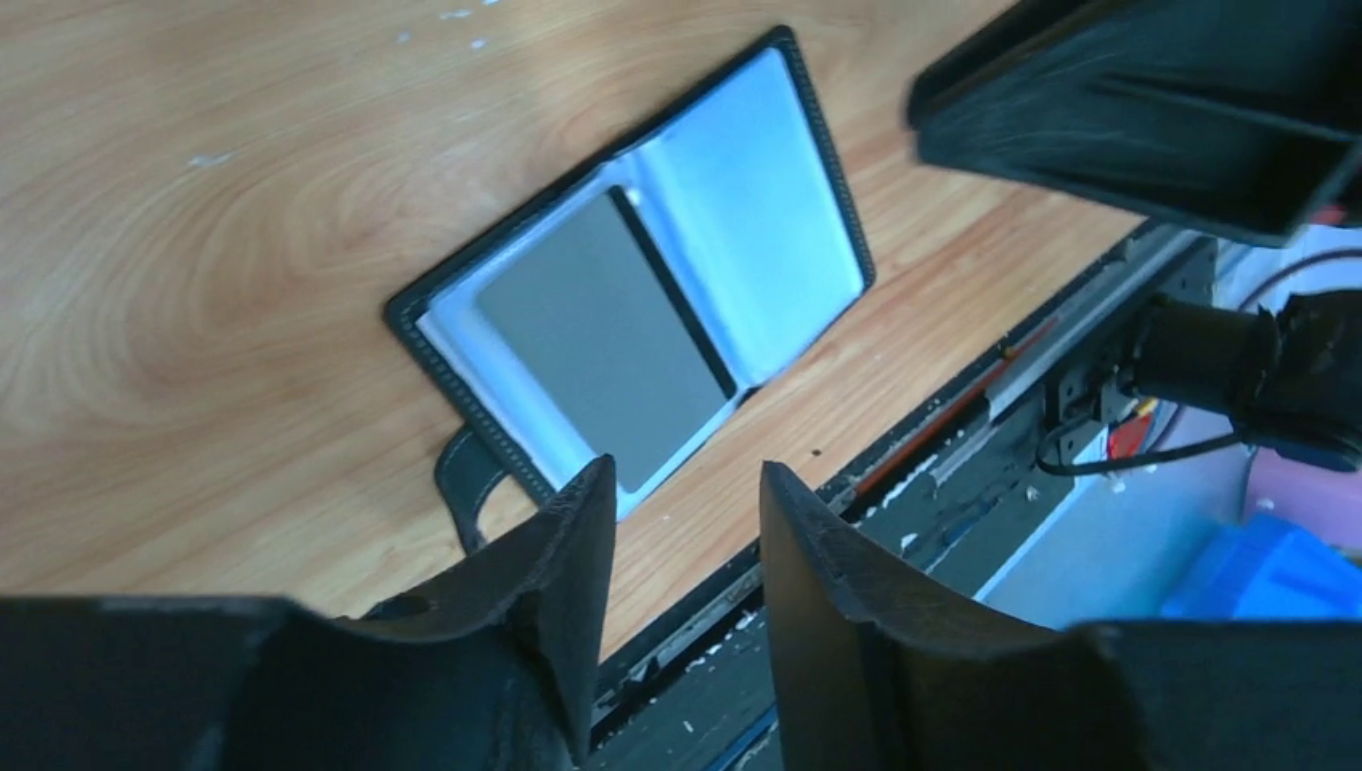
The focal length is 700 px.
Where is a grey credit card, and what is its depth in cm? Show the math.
Pixel: (583, 305)
Edges: (550, 395), (678, 291)
Size in pixels = √((678 - 550)² + (395 - 291)²) = 165 px
Physical size ≈ 5.2 cm
Distance from the camera = focal length × physical size / size in pixels = 700 × 5.2 / 165 = 22.1 cm
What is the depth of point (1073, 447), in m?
0.425
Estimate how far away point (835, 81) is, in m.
0.247
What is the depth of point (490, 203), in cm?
18.8
